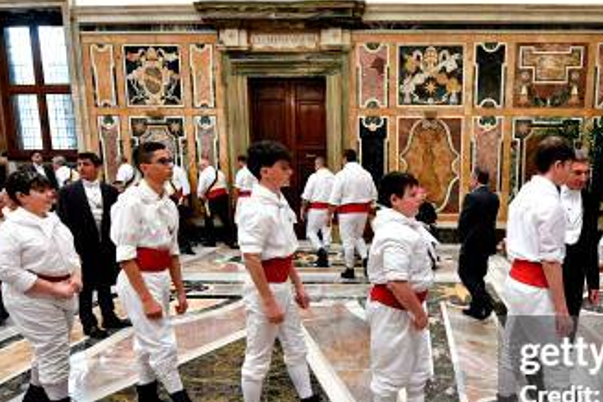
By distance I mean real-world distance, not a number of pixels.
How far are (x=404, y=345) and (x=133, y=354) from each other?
2672 millimetres

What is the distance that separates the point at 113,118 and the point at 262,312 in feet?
26.0

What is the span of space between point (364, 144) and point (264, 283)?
262 inches

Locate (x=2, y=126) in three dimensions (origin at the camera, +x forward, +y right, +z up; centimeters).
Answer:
(1117, -558, 136)

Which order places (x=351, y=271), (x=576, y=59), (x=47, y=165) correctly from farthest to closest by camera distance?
1. (x=47, y=165)
2. (x=576, y=59)
3. (x=351, y=271)

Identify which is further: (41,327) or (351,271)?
(351,271)

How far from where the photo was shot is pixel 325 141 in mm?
9446

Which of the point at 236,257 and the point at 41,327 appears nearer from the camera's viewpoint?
the point at 41,327

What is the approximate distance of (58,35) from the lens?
36.5 ft

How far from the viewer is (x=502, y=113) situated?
8.55 meters

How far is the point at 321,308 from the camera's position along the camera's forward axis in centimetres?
532

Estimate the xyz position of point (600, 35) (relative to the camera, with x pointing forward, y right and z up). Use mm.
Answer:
(7966, 5052, 2803)

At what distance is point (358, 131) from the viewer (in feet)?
29.9

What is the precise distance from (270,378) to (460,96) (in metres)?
6.57

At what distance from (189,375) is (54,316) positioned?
3.70ft

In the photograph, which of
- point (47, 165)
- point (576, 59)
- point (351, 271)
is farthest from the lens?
point (47, 165)

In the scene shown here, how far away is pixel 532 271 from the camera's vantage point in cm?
263

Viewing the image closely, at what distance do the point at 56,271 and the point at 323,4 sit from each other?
6751 millimetres

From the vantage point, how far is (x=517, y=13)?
8.17 meters

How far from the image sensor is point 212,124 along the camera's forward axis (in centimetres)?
960

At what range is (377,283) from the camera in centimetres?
269

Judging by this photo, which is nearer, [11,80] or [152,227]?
[152,227]

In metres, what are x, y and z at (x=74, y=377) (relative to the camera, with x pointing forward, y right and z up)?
(4.09, -1.66, -1.35)
